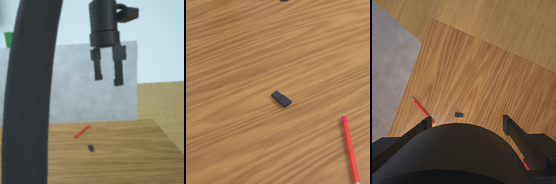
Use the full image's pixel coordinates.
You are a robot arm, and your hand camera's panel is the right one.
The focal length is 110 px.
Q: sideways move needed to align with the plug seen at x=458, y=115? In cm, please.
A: Left: 4.2 centimetres.
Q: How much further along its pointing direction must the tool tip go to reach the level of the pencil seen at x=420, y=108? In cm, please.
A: 20.7 centimetres.
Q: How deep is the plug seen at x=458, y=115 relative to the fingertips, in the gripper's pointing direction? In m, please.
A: 0.209 metres.
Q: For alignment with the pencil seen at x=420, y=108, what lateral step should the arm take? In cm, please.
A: Left: 17.2 centimetres.
